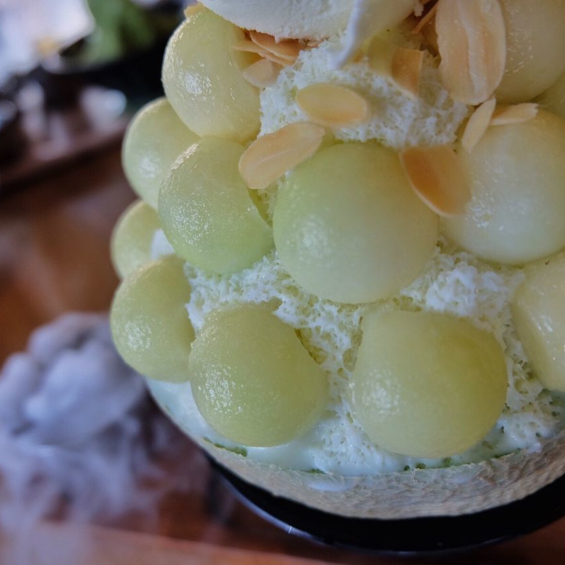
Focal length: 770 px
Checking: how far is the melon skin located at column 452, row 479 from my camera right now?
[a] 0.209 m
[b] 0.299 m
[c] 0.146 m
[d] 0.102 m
c
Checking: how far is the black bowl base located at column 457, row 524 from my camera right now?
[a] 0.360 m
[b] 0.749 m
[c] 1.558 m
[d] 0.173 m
d
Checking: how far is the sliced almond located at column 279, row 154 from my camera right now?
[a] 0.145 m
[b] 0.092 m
a
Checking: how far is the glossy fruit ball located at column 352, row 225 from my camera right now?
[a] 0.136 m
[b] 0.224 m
a
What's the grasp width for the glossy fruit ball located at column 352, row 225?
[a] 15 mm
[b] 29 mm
b
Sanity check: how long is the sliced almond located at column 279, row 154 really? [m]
0.018 m.
